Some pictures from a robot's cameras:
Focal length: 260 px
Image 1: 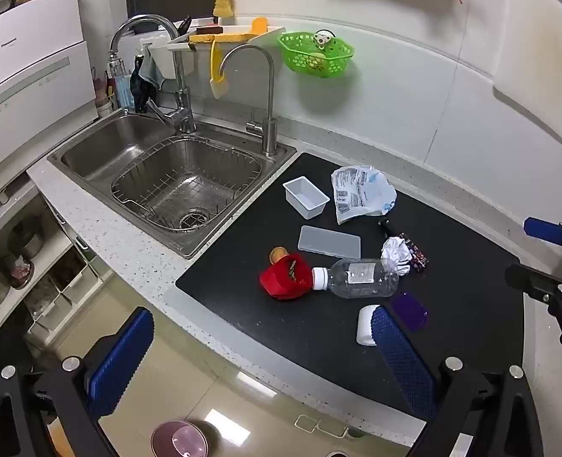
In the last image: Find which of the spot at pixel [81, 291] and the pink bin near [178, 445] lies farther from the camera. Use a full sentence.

In terms of distance to the camera, between the spot at pixel [81, 291] and the pink bin near [178, 445] the larger belongs to the spot at pixel [81, 291].

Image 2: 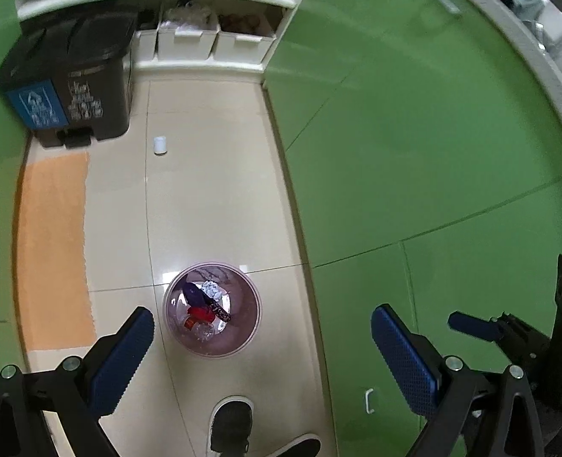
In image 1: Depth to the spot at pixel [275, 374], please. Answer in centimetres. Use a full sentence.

The range from the camera to the spot at pixel [275, 374] is 30.0 cm.

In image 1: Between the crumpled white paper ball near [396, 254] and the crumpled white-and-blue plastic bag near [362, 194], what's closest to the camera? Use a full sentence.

Of the crumpled white paper ball near [396, 254] and the crumpled white-and-blue plastic bag near [362, 194], the one in front from the camera's view is the crumpled white paper ball.

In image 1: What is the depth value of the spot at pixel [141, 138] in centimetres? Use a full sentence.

The estimated depth of the spot at pixel [141, 138] from the camera is 87.2 cm.

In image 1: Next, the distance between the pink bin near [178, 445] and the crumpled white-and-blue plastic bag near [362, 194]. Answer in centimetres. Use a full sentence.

Between the pink bin near [178, 445] and the crumpled white-and-blue plastic bag near [362, 194], the distance is 112.1 cm.

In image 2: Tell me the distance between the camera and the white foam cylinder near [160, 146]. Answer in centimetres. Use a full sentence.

The camera sees the white foam cylinder near [160, 146] at a depth of 76.6 cm.

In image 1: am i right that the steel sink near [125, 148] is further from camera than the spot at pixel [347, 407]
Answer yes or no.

Yes.

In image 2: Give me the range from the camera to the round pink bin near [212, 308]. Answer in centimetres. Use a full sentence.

Measured from the camera, the round pink bin near [212, 308] is 66.4 cm away.

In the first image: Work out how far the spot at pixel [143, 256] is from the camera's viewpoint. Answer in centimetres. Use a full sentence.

The estimated depth of the spot at pixel [143, 256] from the camera is 40.2 cm.

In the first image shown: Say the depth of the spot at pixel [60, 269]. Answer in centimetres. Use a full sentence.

Along the camera's viewing axis, the spot at pixel [60, 269] is 98.6 cm out.

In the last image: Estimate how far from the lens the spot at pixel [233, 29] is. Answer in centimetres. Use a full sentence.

Seen from the camera, the spot at pixel [233, 29] lies at a depth of 77.9 cm.

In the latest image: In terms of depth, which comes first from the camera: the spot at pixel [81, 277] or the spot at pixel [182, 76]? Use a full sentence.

Of the spot at pixel [81, 277] and the spot at pixel [182, 76], the lower depth value goes to the spot at pixel [81, 277].

